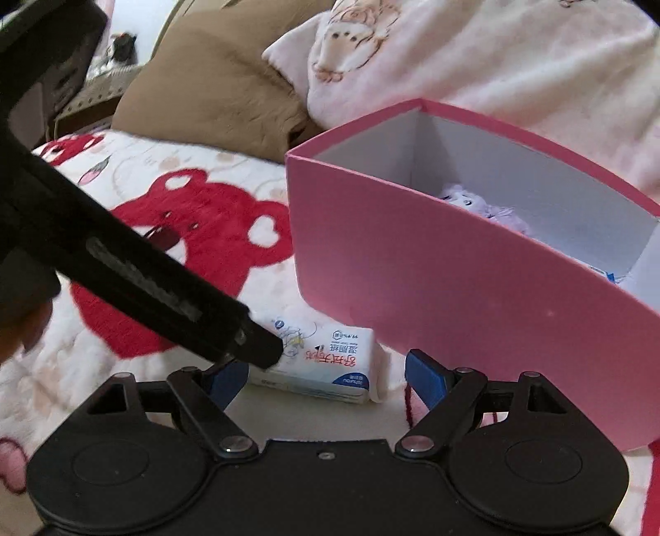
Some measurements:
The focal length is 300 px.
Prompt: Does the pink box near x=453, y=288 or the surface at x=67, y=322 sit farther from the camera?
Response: surface at x=67, y=322

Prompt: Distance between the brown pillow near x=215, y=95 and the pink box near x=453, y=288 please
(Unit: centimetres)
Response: 44.6

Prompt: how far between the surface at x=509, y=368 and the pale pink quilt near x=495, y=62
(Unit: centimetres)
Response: 30.0

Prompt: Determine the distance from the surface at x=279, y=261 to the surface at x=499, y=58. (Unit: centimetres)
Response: 31.1

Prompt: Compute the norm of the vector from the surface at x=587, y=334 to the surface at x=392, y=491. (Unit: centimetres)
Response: 11.7

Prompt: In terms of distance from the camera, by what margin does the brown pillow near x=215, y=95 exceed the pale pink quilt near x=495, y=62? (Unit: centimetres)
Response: 16.1

